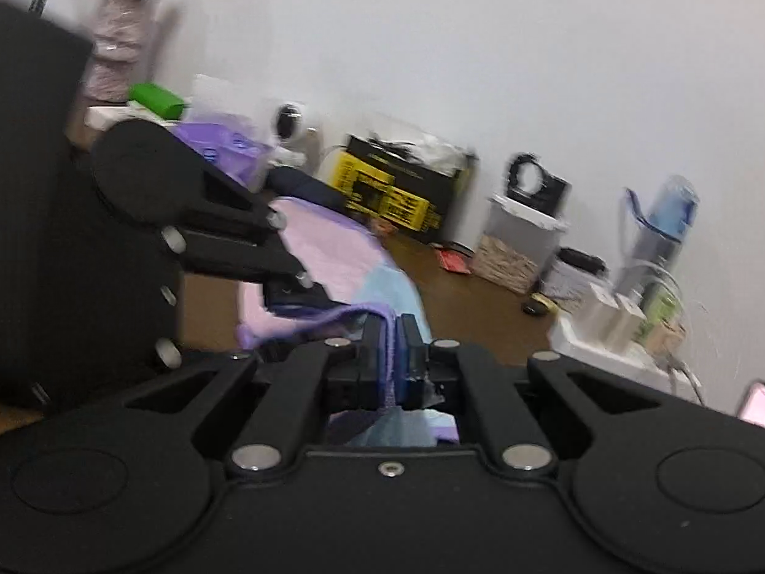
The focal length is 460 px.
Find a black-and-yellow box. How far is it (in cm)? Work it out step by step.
Pixel: (388, 186)
Opposite edges: (337, 161), (455, 201)
Size in pixels = √((455 − 337)² + (201 − 161)²) = 125 px
Real size ≈ 18.6 cm
Distance from the camera = focal length × real size / size in pixels = 460 × 18.6 / 125 = 68.4 cm
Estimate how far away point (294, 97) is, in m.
0.78
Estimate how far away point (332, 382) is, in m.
0.09
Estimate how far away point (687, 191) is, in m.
0.56
